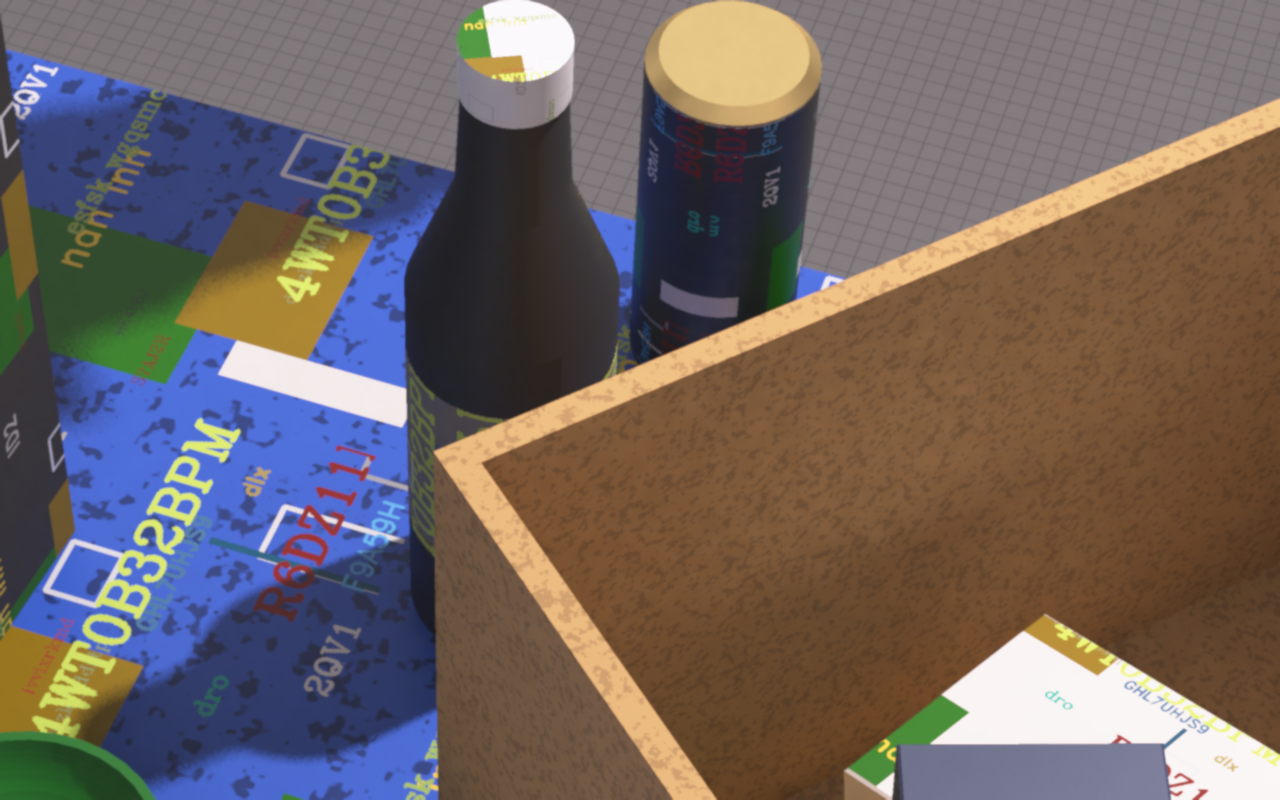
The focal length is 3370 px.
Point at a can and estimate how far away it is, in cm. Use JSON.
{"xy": [720, 172], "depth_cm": 100.6}
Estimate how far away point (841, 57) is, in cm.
211.1
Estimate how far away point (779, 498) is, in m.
0.870
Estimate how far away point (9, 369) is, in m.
0.959
